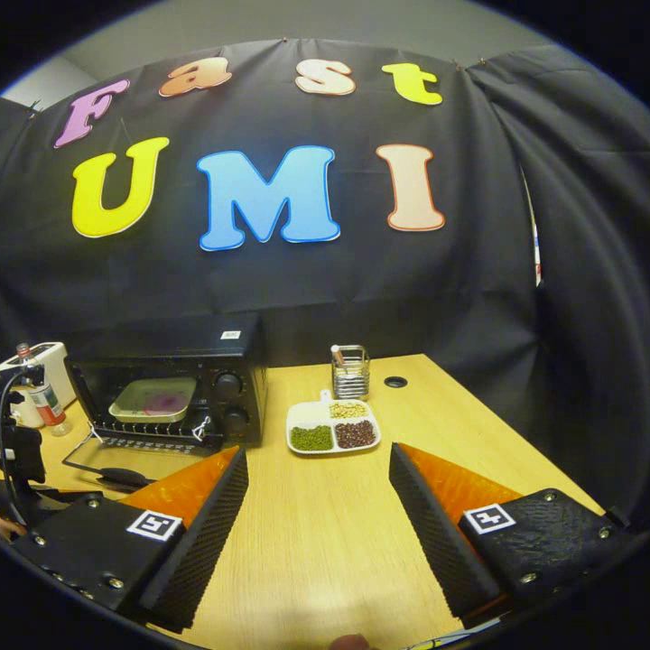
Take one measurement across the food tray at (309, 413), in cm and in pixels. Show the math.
True size ≈ 16.0 cm
Edge pixels: (286, 424), (374, 419)
Apparent size = √((374 - 286)² + (424 - 419)²) = 88 px
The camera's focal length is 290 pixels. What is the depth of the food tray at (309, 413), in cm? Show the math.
Distance = focal length × true size / apparent size = 290 × 16.0 / 88 = 52.7 cm
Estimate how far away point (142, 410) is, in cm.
41.6
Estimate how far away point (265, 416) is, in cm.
54.9
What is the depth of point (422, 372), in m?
0.696
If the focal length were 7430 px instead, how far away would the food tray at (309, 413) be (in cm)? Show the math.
Distance = focal length × true size / apparent size = 7430 × 16.0 / 88 = 1350.9 cm
